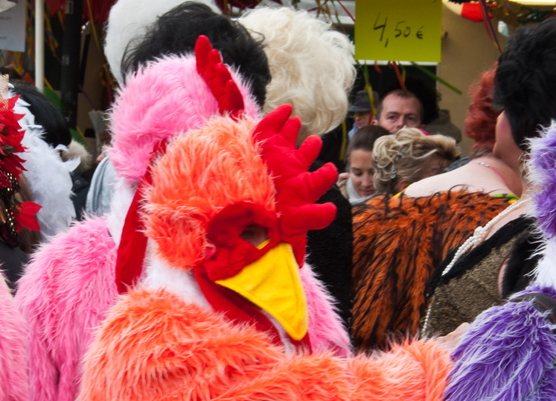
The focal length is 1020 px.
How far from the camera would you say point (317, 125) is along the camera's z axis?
3.39 meters

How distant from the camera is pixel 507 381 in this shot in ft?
6.25

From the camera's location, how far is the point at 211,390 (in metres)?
1.78

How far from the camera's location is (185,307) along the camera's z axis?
73.8 inches

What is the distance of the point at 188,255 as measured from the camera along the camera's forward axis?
1.87 meters

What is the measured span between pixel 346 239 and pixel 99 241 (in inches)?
30.7

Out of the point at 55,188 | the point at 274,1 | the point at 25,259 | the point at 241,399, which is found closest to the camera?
the point at 241,399

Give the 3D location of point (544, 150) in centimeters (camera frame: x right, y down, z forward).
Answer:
(55, -10, 216)

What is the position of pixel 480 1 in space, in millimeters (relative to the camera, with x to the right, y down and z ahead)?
(1378, -1355, 7169)

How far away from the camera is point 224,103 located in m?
2.37

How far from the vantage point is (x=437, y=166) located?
18.0 ft

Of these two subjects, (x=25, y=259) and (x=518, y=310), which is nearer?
(x=518, y=310)

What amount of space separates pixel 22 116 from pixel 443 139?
2706 millimetres

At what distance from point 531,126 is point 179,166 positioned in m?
1.28

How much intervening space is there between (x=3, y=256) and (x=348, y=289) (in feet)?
3.51

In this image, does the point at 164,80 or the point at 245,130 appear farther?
the point at 164,80

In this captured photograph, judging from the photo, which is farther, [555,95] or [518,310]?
[555,95]

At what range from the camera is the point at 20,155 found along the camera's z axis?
3842 mm

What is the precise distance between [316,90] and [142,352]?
174 centimetres

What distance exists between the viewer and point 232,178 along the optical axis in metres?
1.87

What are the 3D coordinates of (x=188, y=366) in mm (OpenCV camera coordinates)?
(-159, 296, 1799)

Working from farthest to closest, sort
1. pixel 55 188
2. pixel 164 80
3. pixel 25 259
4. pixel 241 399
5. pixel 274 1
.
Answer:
pixel 274 1, pixel 55 188, pixel 25 259, pixel 164 80, pixel 241 399

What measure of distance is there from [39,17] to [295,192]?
462cm
